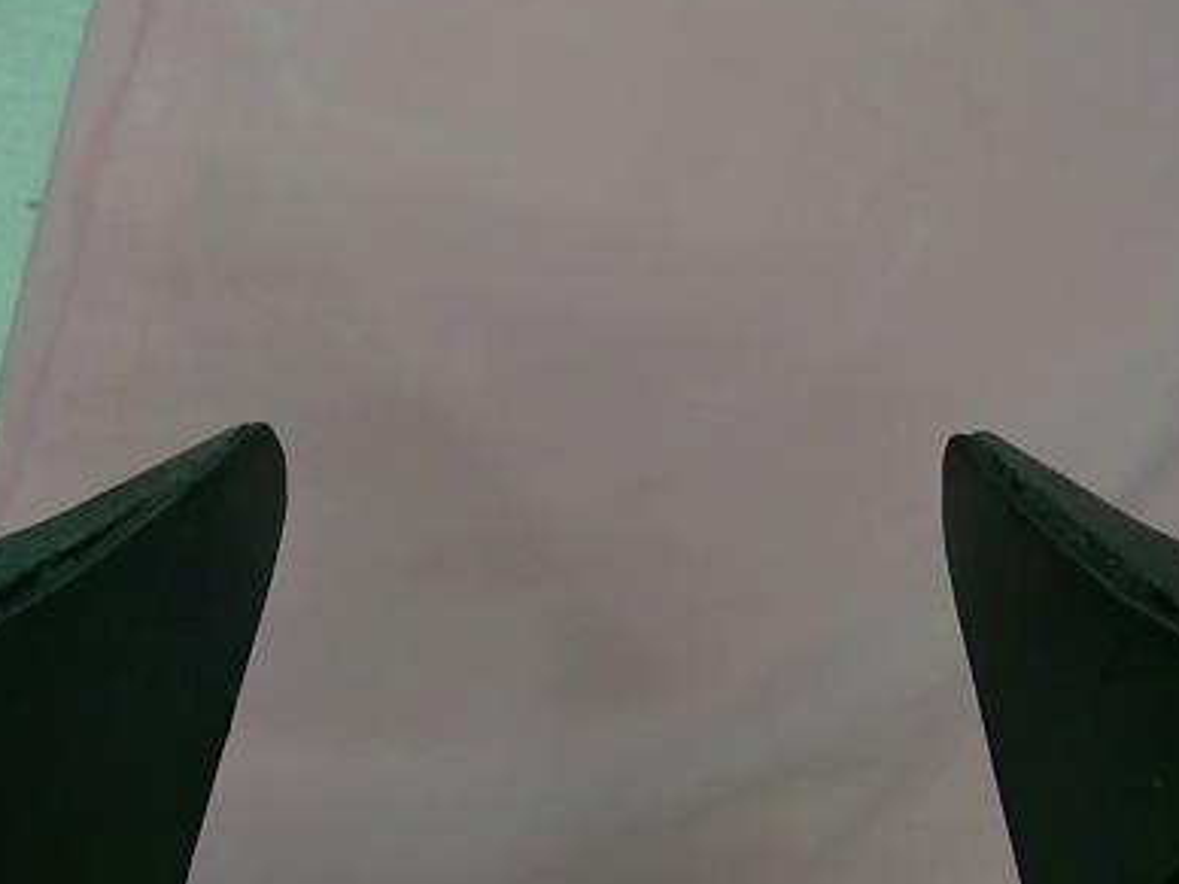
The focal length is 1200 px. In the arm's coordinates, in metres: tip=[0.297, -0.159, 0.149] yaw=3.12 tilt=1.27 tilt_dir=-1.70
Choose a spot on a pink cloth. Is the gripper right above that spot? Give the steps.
Pink cloth: at (712, 41)
Going straight down, the gripper lands at: (451, 589)
Error right in the picture ~ 0.060 m
Error up in the picture ~ 0.151 m
Picture right, in the arm's axes = (cos(yaw), sin(yaw)) = (cos(3.12), sin(3.12)) = (-1.000, 0.022)
Picture up, in the arm's axes = (-sin(yaw), cos(yaw)) = (-0.022, -1.000)
Move = error right * picture right + error up * picture up = 0.060 * (-1.000, 0.022) + 0.151 * (-0.022, -1.000) = (-0.063, -0.150) m
Target = tip + move = (0.297, -0.159) + (-0.063, -0.150) = (0.234, -0.309) m
Length of the move = sqrt((-0.063)**2 + (-0.150)**2) = 0.163 m
Lined up (within 0.02 m)? 0.163 >= 0.02, so no
